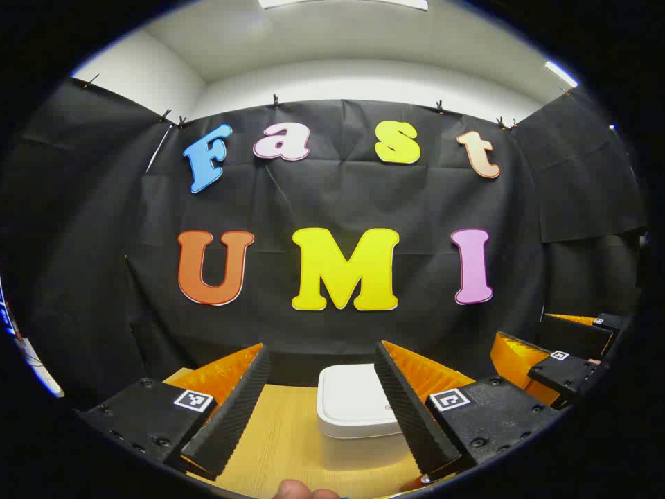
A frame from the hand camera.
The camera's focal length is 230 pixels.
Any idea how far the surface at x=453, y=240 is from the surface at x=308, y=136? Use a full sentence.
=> A string stretched from the surface at x=453, y=240 to the surface at x=308, y=136 would measure 74 centimeters.
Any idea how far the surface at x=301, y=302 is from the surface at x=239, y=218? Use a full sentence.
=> A string stretched from the surface at x=301, y=302 to the surface at x=239, y=218 would measure 42 centimeters.
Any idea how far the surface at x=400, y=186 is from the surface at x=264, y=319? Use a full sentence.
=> A string stretched from the surface at x=400, y=186 to the surface at x=264, y=319 would measure 75 centimeters.
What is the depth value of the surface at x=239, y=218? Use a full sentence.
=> From the viewpoint of this photo, the surface at x=239, y=218 is 78 centimeters away.
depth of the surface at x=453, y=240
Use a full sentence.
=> The surface at x=453, y=240 lies at roughly 70 centimeters from the camera.
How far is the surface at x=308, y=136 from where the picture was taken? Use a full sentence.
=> The range from the camera to the surface at x=308, y=136 is 83 centimeters.
